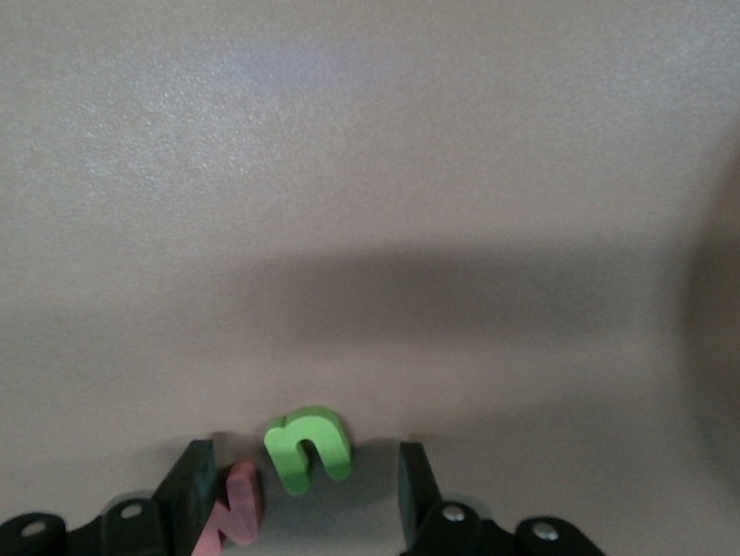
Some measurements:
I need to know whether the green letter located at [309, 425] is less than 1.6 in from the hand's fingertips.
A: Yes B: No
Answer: A
